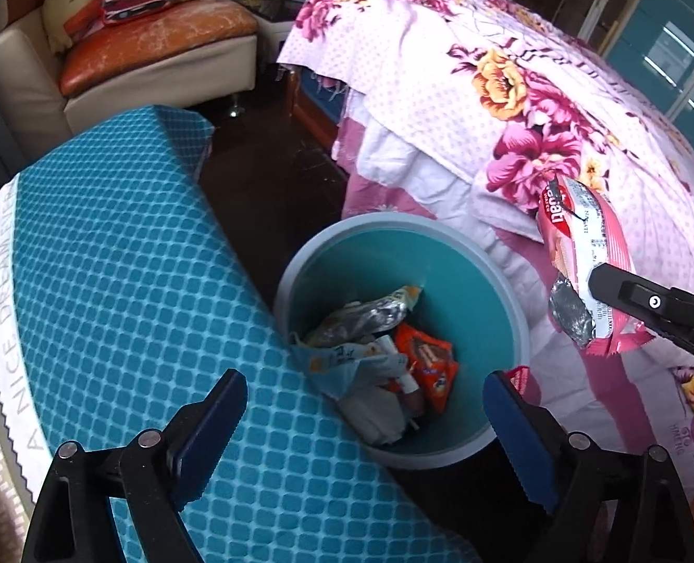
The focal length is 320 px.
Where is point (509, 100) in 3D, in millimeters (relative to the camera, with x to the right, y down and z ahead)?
(180, -207, 287)

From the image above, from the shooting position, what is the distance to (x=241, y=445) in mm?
147

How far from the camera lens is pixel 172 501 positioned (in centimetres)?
5.3

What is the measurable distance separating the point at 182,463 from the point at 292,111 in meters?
0.908

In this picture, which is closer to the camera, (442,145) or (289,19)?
(442,145)

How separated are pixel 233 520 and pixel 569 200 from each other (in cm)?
24.9

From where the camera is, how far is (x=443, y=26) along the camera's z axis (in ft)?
1.126

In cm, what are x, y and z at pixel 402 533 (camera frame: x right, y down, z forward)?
(2.9, 13.8, 13.3)

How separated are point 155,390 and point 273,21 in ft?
4.415

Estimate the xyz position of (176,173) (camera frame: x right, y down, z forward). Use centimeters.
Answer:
(-14.3, -9.1, 23.0)

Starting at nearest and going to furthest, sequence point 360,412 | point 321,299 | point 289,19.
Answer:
1. point 360,412
2. point 321,299
3. point 289,19

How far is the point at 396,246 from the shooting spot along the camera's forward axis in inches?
13.18

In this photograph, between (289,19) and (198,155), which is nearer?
(198,155)

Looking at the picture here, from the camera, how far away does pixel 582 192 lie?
142 millimetres

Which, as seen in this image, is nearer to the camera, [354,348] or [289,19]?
[354,348]

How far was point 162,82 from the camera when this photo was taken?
689mm

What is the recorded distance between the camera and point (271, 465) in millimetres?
145

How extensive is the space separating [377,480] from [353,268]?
0.741ft

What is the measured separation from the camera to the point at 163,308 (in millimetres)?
176

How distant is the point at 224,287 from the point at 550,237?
0.191 m

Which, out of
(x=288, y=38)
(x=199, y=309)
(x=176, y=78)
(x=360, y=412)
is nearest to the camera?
(x=199, y=309)

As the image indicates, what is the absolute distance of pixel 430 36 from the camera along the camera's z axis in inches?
13.42

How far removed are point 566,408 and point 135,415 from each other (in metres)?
0.495
